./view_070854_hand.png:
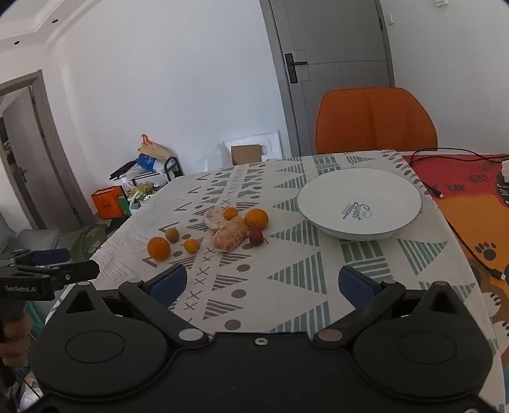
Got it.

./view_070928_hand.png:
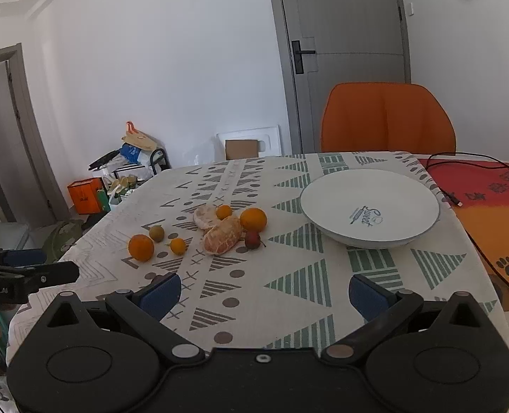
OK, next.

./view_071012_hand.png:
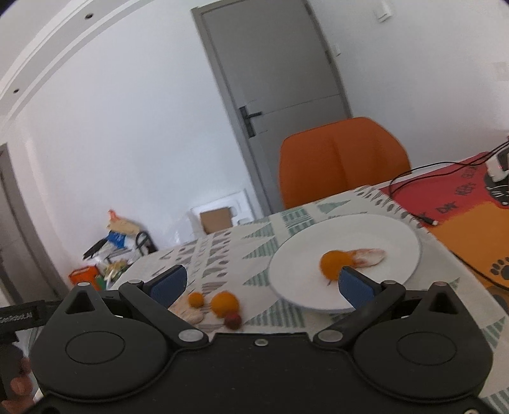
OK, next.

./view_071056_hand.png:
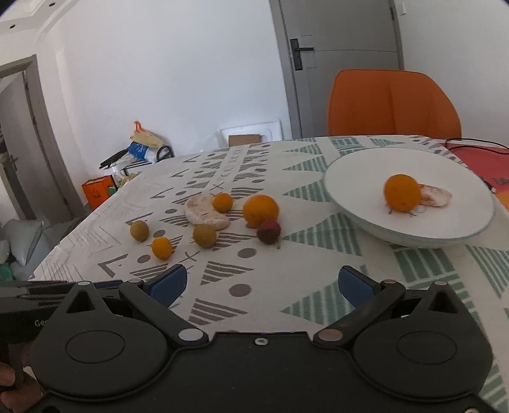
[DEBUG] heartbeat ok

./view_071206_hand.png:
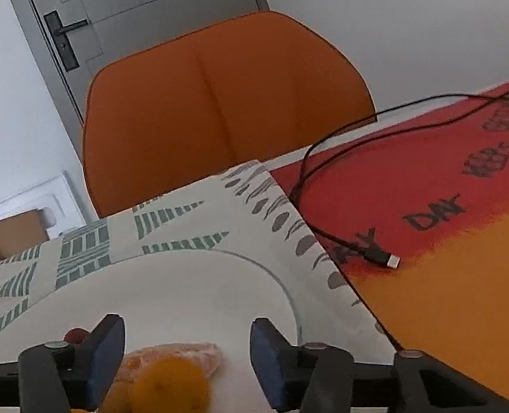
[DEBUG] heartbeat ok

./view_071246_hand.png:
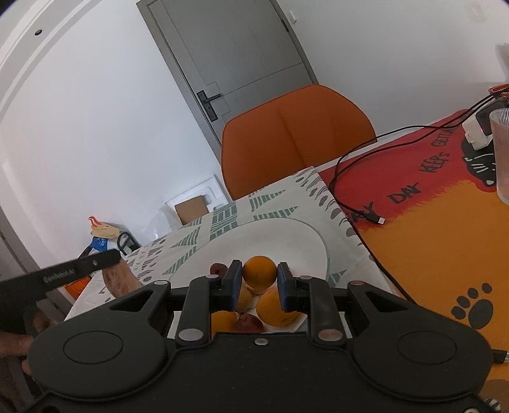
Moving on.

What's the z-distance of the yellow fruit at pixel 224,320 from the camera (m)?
roughly 0.20 m

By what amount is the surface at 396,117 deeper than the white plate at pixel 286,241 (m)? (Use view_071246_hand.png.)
roughly 0.55 m

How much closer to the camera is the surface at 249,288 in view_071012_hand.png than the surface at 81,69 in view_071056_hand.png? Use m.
1.14 m

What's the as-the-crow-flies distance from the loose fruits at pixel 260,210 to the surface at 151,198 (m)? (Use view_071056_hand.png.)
roughly 0.24 m

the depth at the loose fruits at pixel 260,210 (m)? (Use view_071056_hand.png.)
roughly 0.24 m

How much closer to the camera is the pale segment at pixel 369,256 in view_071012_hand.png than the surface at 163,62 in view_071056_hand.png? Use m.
1.17 m

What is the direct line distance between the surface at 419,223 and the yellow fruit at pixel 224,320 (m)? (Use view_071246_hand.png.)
roughly 0.23 m

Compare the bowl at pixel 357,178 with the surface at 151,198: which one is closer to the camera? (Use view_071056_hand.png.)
the bowl at pixel 357,178

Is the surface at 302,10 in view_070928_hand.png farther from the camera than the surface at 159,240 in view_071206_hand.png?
yes

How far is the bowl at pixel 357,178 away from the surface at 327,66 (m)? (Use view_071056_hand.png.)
roughly 1.44 m

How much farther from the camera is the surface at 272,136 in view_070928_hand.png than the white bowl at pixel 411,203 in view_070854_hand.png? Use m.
1.47 m

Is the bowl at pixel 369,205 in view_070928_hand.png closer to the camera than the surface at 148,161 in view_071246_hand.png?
yes

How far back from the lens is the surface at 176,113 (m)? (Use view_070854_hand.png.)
roughly 1.78 m

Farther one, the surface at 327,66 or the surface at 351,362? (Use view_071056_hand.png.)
the surface at 327,66

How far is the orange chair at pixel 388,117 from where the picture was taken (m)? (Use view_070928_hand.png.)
roughly 0.77 m

